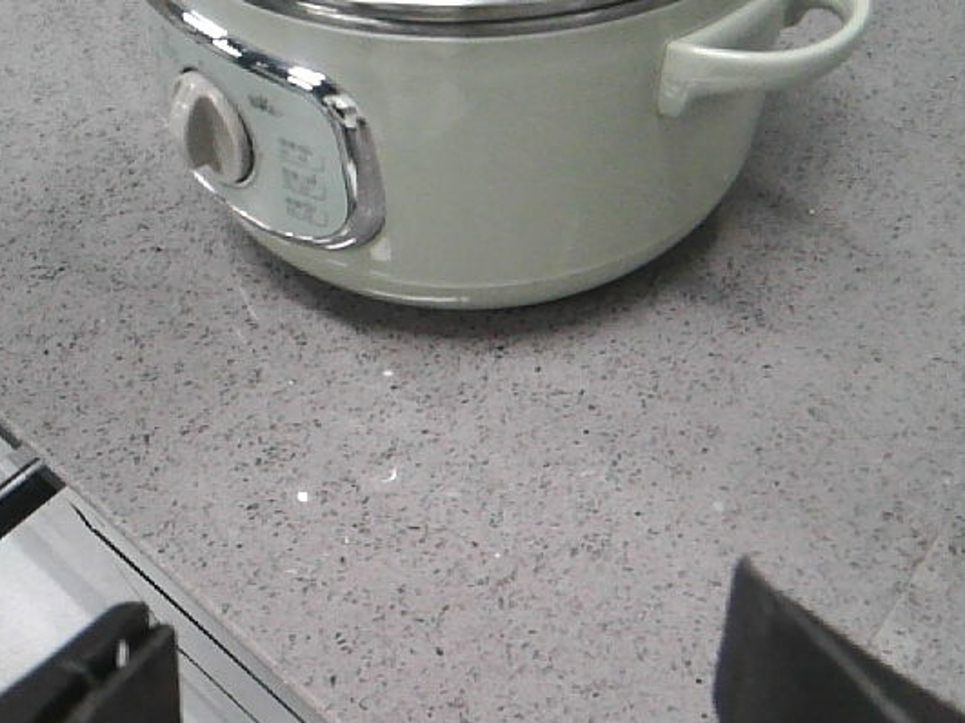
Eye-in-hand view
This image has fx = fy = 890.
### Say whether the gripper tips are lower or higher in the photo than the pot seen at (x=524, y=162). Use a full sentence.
The gripper tips are lower in the photo.

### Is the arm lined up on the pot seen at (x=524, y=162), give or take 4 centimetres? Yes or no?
no

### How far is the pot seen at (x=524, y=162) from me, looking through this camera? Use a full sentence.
The range from the camera to the pot seen at (x=524, y=162) is 28.7 centimetres.

